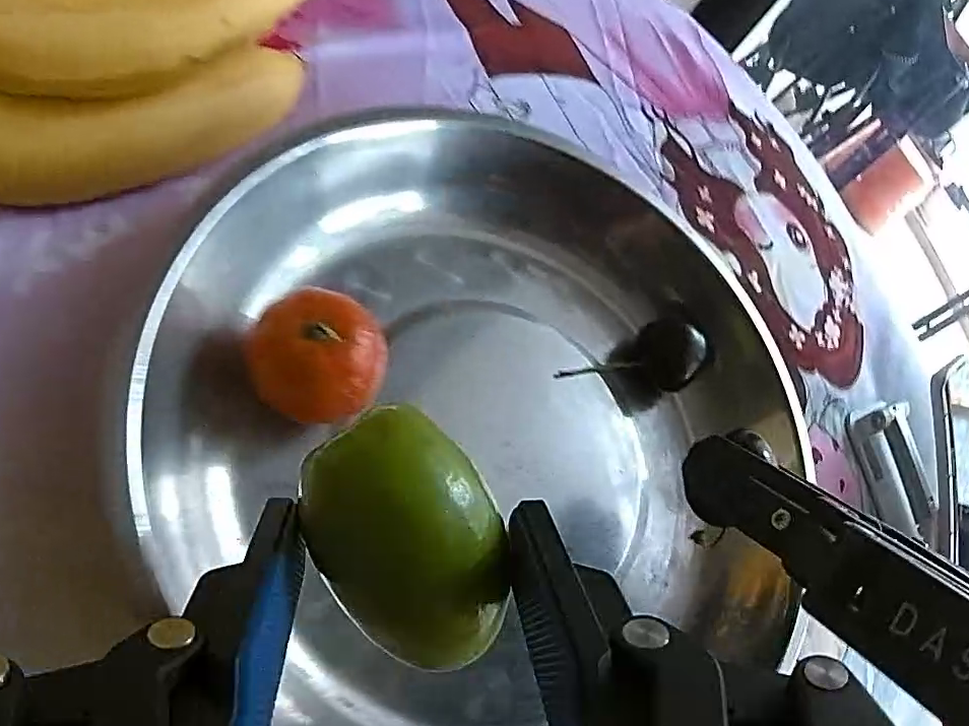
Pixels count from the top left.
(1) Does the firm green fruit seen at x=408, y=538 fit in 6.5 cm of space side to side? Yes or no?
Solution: yes
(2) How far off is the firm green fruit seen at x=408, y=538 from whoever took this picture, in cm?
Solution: about 10.1 cm
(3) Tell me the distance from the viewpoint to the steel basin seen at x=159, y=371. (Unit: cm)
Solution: about 14.5 cm
